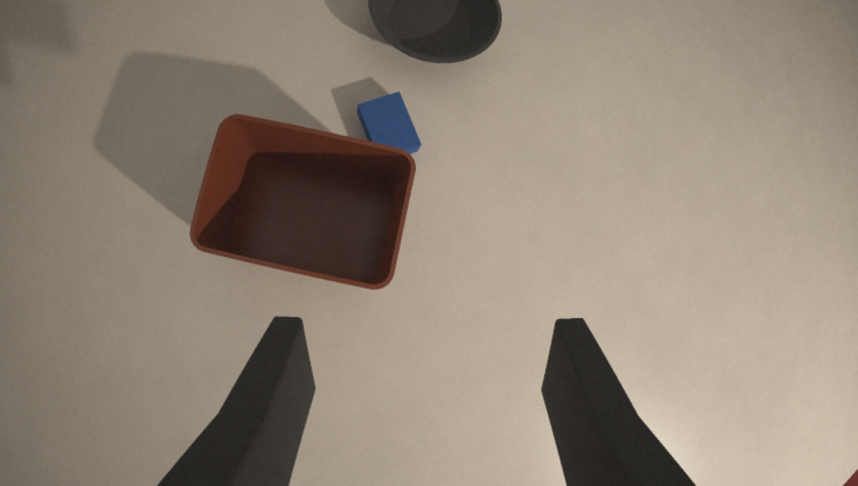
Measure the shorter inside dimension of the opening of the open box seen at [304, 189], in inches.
2 inches.
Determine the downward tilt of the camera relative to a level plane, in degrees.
78 deg.
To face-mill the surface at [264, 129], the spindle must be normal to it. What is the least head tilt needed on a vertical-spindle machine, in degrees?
90 deg.
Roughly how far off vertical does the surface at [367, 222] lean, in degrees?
90 deg.
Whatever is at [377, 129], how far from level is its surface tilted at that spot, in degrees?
0 deg.
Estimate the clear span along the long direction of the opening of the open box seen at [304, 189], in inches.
3 inches.
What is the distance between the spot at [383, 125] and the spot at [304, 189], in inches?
2 inches.
